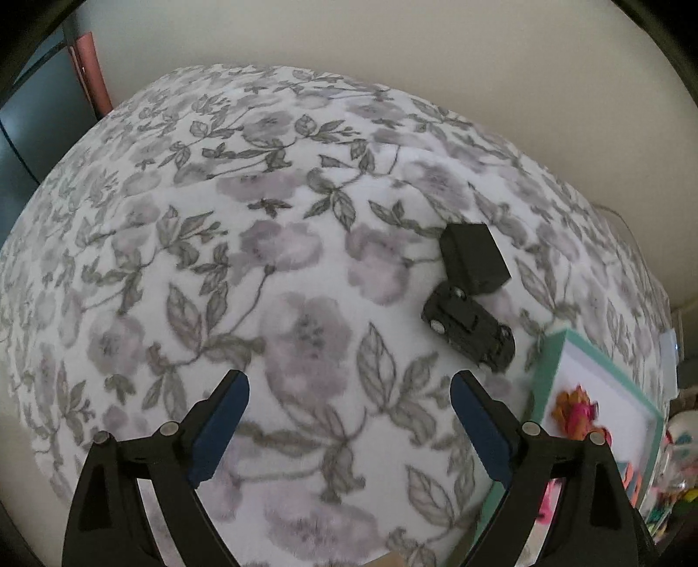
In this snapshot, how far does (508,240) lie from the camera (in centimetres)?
22.0

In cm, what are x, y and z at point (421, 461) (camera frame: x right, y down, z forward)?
(4.9, 10.7, 14.9)

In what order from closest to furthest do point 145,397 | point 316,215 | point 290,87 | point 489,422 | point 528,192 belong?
point 489,422 < point 145,397 < point 316,215 < point 528,192 < point 290,87

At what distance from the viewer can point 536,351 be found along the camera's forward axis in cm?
18.2

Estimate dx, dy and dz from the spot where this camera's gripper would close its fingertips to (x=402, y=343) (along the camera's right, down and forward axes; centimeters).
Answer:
(3.8, -0.4, 4.8)

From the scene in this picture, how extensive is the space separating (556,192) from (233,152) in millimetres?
414

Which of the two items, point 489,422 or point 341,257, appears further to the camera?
point 341,257

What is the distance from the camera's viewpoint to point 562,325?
19.3 centimetres

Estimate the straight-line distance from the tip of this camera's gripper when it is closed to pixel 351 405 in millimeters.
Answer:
45

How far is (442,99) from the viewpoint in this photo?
315mm

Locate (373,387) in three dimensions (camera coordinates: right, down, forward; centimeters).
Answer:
(1.6, 5.7, 16.6)

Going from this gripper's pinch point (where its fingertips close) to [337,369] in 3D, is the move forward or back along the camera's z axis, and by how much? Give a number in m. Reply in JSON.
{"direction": "forward", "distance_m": 0.039}

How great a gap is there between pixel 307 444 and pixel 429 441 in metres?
0.081

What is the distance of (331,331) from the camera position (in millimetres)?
178

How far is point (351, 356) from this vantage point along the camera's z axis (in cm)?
17.3

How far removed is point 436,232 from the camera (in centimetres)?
21.6

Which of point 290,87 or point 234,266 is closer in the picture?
point 234,266

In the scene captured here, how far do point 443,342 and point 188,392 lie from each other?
0.183 metres

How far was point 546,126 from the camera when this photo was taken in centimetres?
25.5

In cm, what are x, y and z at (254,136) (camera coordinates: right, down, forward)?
(-10.7, -18.6, 25.2)

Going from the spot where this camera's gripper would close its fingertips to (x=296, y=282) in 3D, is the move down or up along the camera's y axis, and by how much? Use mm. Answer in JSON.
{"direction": "up", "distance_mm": 47}

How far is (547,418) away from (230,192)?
33.2 cm

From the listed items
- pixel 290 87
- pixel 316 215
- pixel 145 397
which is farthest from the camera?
pixel 290 87

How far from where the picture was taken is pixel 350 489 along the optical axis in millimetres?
140

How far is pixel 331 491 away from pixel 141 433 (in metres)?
0.144

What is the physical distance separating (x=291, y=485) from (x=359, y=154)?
289 millimetres

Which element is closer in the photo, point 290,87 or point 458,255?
point 458,255
